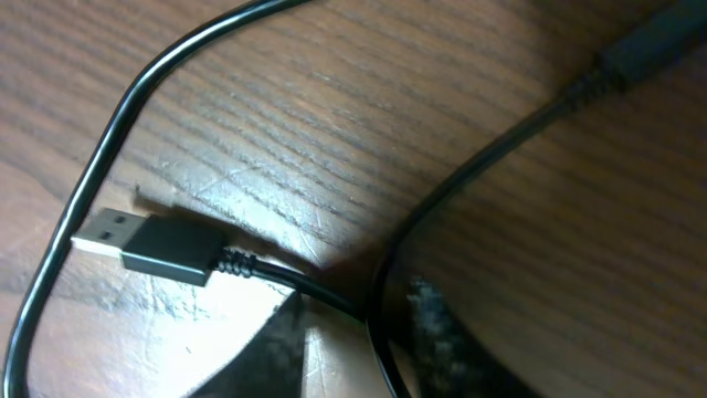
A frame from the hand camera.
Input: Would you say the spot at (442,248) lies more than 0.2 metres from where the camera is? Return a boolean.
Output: False
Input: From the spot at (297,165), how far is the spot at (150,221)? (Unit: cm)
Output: Around 4 centimetres
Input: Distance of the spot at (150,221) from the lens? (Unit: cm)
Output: Around 10 centimetres
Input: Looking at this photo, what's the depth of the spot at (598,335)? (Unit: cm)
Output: Around 9 centimetres
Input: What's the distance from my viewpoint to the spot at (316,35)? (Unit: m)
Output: Around 0.09 metres
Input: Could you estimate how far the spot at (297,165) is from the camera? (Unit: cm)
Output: Around 9 centimetres
